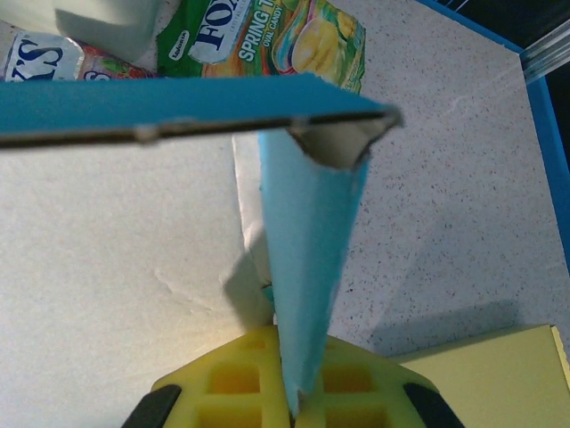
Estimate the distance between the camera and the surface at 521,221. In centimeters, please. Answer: about 38.9 cm
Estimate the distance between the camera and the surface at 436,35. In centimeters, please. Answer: about 41.5 cm
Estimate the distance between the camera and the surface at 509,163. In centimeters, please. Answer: about 41.0 cm
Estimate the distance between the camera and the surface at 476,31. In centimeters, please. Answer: about 47.7 cm
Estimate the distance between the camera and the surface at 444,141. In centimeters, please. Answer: about 36.6 cm
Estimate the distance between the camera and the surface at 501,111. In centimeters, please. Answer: about 43.3 cm
